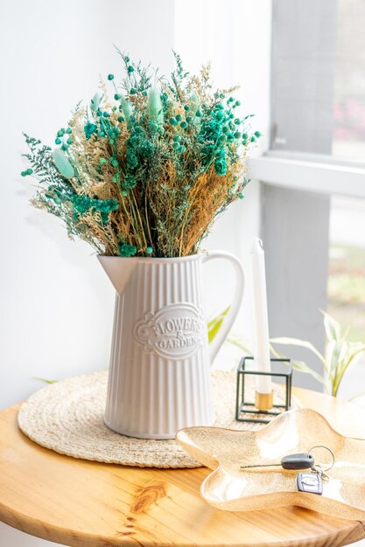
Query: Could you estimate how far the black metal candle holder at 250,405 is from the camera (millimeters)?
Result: About 1483mm
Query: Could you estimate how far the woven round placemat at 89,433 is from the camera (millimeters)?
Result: About 1407mm
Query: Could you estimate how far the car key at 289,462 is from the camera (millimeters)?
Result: About 1296mm
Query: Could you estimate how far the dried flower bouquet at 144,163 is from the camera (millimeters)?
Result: About 1304mm
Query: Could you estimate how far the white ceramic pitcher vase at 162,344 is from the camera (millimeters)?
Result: About 1362mm
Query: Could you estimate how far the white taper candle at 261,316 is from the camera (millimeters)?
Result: About 1437mm
